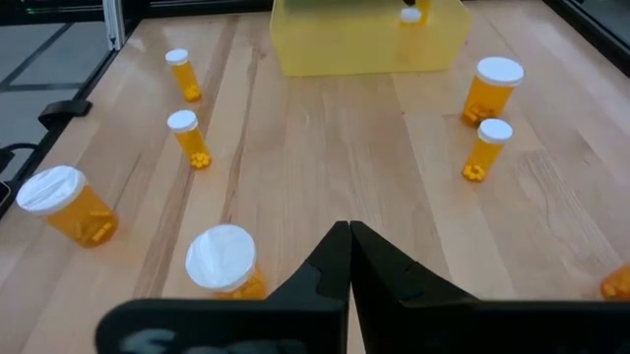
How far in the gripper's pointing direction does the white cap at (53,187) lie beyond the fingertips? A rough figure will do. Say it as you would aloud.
Thirteen centimetres.
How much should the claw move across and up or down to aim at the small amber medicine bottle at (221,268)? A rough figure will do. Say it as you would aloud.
Seven centimetres to the left, seven centimetres down.
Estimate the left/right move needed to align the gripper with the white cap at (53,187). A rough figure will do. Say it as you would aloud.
Twenty-two centimetres to the left.
